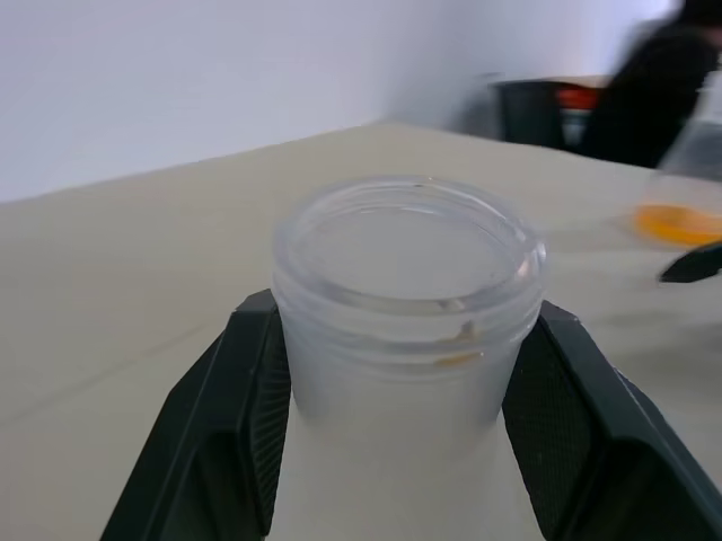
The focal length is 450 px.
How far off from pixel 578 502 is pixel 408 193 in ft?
0.202

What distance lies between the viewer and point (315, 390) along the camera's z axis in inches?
2.97

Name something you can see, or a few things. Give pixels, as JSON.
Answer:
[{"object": "dark chair", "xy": [542, 107]}, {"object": "bottle", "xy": [406, 281]}]

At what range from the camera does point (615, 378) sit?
6.3 cm

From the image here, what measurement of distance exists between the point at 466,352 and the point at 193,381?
40mm

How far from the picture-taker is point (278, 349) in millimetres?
74

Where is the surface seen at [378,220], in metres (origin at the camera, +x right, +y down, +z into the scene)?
(0.004, -0.010, 0.088)

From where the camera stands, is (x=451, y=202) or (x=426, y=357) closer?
(x=426, y=357)

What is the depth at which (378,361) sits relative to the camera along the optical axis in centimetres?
6.4

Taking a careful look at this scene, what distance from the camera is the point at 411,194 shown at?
0.092m

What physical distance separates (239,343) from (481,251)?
0.044 metres

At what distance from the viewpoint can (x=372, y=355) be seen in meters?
0.064

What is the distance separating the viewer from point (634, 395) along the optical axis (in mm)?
61

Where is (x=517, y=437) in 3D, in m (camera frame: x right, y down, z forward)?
(0.027, 0.028, 0.076)

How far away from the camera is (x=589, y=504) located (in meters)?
0.062
